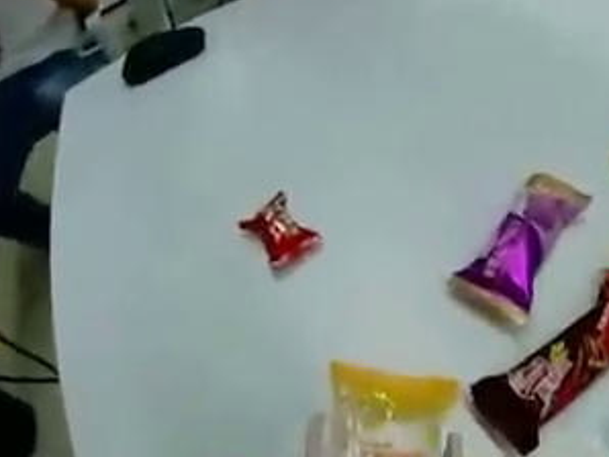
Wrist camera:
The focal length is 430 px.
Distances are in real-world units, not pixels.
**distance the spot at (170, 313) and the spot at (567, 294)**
21 centimeters

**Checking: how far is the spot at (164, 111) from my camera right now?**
37 centimeters

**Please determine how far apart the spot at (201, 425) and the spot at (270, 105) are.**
24 centimeters

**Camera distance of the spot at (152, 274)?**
25 centimeters

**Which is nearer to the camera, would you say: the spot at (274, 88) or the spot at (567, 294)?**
The spot at (567, 294)

